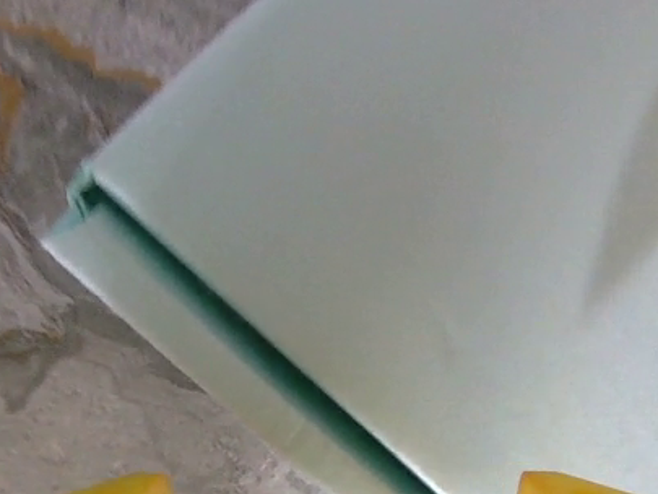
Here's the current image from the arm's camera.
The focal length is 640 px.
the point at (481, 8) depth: 10.1 cm
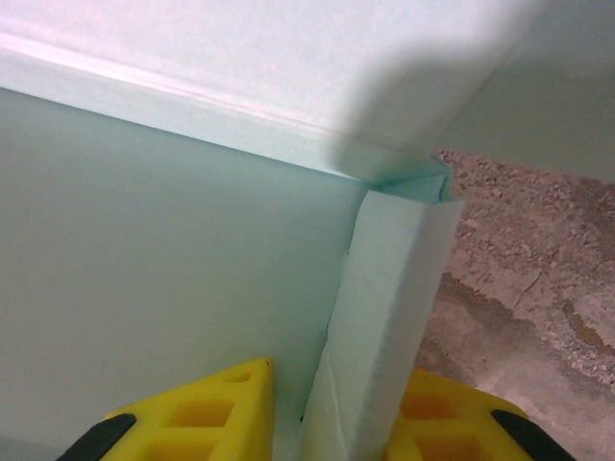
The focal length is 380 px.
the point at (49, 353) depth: 9.3 cm
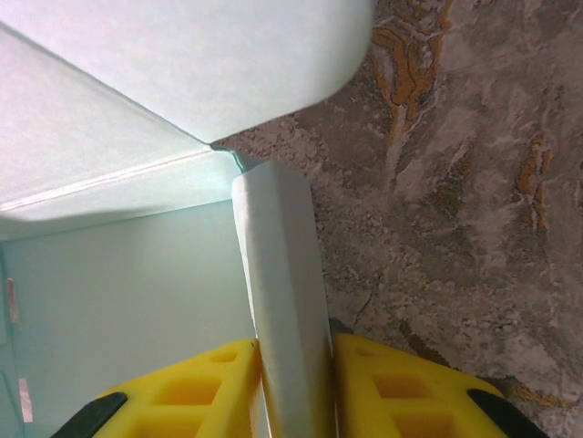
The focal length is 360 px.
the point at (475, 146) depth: 8.5 cm
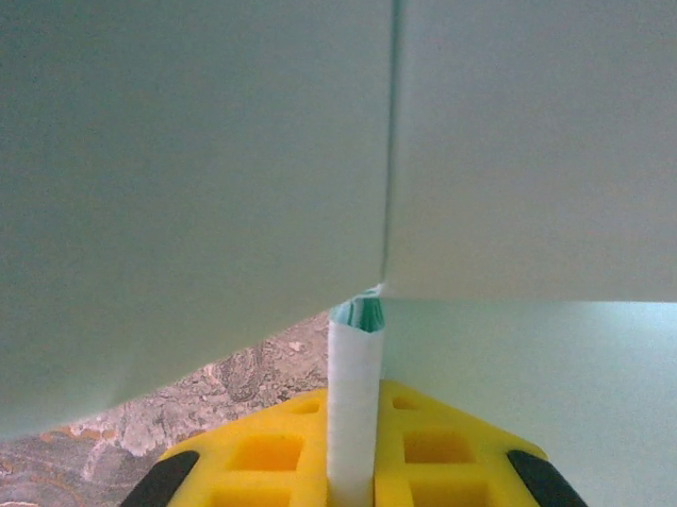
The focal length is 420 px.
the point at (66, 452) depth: 10.5 cm
